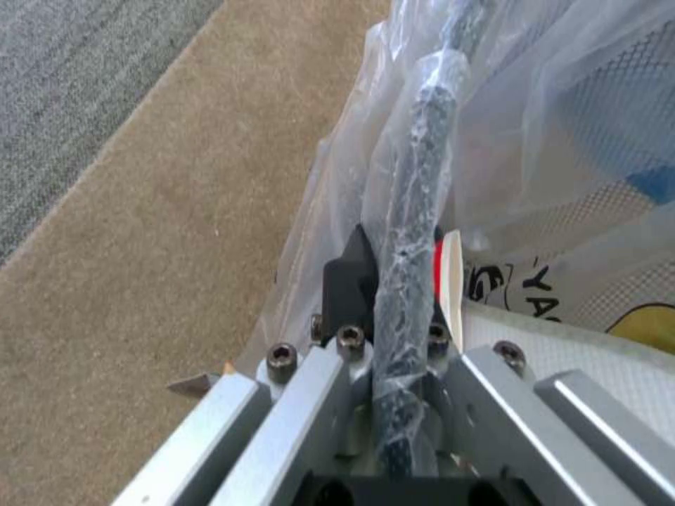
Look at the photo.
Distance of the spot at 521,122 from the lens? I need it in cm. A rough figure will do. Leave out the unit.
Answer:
19
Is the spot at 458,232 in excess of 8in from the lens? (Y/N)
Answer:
Y
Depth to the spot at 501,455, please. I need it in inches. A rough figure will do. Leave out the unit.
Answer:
3
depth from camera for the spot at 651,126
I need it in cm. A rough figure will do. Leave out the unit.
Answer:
17
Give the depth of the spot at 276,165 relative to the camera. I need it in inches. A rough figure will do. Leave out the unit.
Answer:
17
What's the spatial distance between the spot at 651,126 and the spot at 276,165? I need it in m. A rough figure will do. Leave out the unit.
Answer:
0.36
